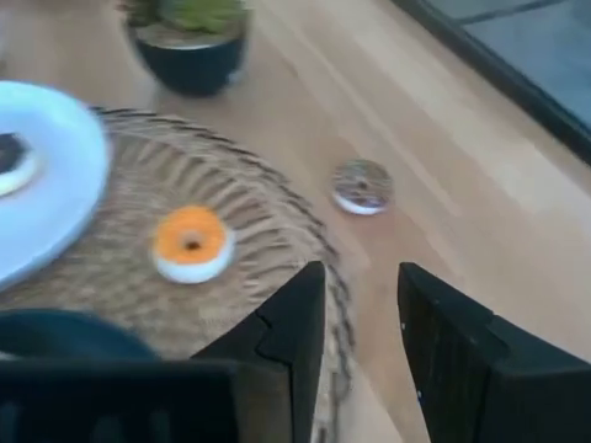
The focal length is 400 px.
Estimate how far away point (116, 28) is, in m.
0.424
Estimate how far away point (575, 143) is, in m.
0.376
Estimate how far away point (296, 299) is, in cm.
8.1
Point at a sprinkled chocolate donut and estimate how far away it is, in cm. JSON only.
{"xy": [361, 179], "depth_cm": 31.1}
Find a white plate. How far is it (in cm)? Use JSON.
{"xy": [0, 235], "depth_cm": 25.1}
